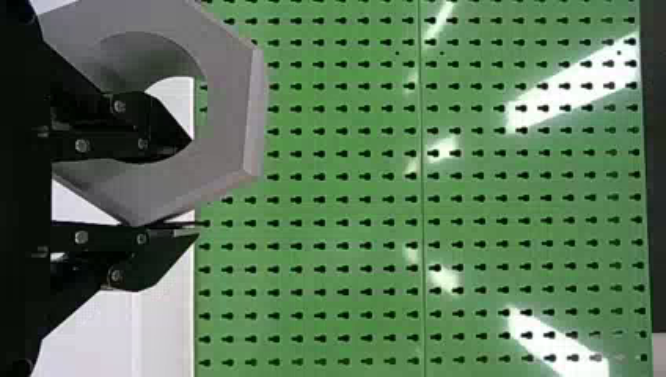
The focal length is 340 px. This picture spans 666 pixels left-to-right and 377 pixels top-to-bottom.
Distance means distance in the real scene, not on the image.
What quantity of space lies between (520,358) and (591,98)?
23.45 inches

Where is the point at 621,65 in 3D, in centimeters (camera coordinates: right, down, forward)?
(64.1, -28.3, 75.0)

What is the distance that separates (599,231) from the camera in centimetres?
73.7

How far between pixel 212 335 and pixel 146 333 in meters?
0.134

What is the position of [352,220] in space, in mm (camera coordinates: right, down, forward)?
(39, 63, 734)

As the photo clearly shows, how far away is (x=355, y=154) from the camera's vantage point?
740 millimetres

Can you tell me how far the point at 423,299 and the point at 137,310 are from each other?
0.568 metres

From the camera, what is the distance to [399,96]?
745mm

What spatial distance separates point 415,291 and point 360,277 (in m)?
0.126

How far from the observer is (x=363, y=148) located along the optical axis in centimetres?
74.0

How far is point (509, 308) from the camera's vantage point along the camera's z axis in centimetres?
73.0

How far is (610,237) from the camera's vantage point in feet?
2.415

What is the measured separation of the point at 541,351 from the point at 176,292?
30.76 inches

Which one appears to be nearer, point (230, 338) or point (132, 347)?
point (132, 347)

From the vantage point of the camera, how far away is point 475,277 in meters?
0.732

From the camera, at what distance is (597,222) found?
2.418ft

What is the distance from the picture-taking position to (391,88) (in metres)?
0.746

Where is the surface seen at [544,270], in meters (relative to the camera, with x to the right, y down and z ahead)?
(0.457, 0.173, 0.733)

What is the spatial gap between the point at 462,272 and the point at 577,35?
0.590 metres

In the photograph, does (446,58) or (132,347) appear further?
(446,58)

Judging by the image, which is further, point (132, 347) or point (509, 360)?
point (509, 360)
